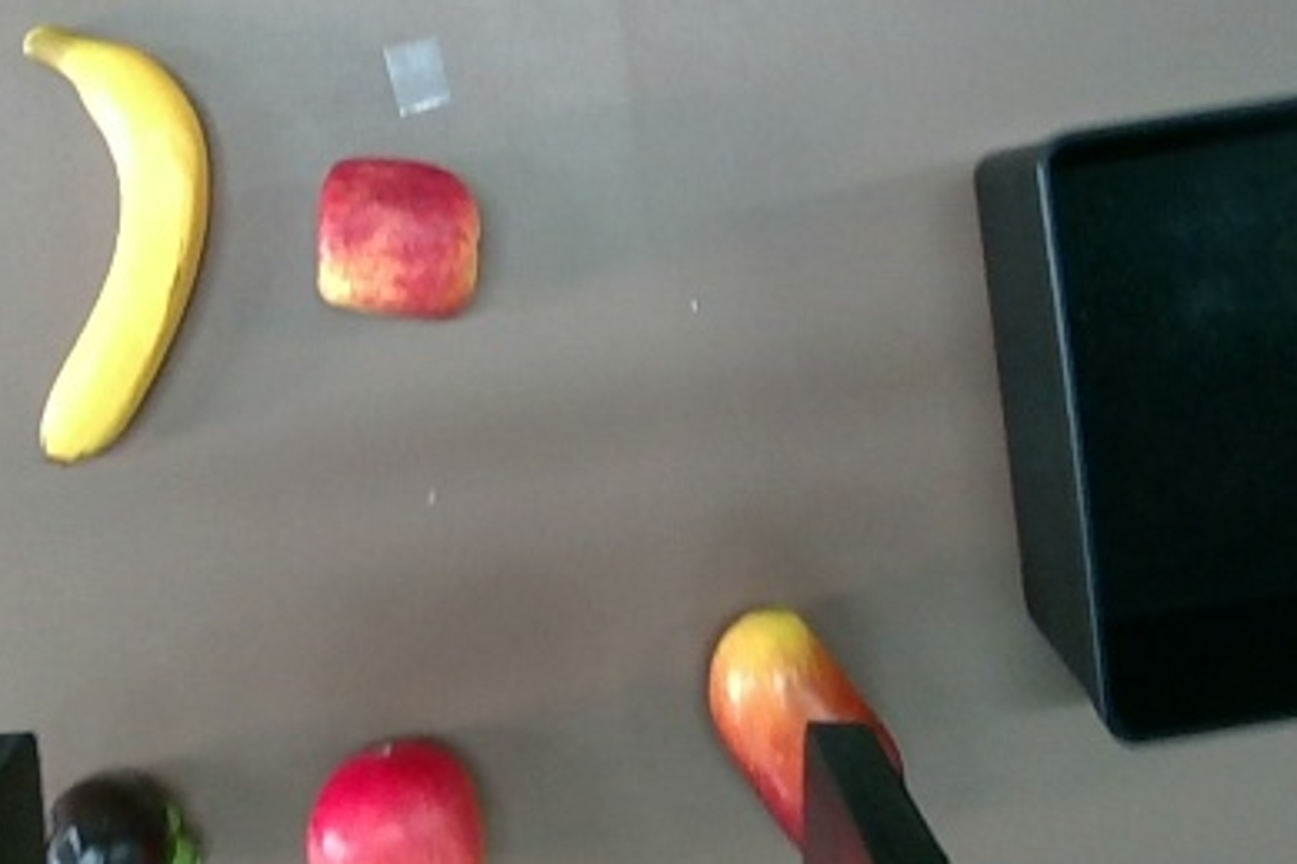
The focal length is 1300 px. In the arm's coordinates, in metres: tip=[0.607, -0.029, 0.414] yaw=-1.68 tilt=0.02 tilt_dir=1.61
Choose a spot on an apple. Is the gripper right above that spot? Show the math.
Apple: pixel (395, 218)
Spot straight below the gripper: (510, 320)
Offset right in the picture ~ -0.044 m
Offset up in the picture ~ 0.051 m
Picture right, in the arm's axes = (cos(yaw), sin(yaw)) = (cos(-1.68), sin(-1.68)) = (-0.109, -0.994)
Picture up, in the arm's axes = (-sin(yaw), cos(yaw)) = (0.994, -0.109)
Move = offset right * picture right + offset up * picture up = -0.044 * (-0.109, -0.994) + 0.051 * (0.994, -0.109) = (0.055, 0.038) m
Goal = tip + move = (0.607, -0.029) + (0.055, 0.038) = (0.662, 0.009) m
Length of the move = sqrt(0.055**2 + 0.038**2) = 0.067 m
Lined up (within 0.02 m)? 0.067 >= 0.02, so no
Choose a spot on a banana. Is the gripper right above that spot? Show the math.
Banana: pixel (145, 118)
Spot straight below the gripper: (510, 320)
Offset right in the picture ~ -0.152 m
Offset up in the picture ~ 0.094 m
Picture right, in the arm's axes = (cos(yaw), sin(yaw)) = (cos(-1.68), sin(-1.68)) = (-0.109, -0.994)
Picture up, in the arm's axes = (-sin(yaw), cos(yaw)) = (0.994, -0.109)
Move = offset right * picture right + offset up * picture up = -0.152 * (-0.109, -0.994) + 0.094 * (0.994, -0.109) = (0.110, 0.141) m
Goal = tip + move = (0.607, -0.029) + (0.110, 0.141) = (0.717, 0.112) m
Length of the move = sqrt(0.110**2 + 0.141**2) = 0.179 m
Lined up (within 0.02 m)? 0.179 >= 0.02, so no
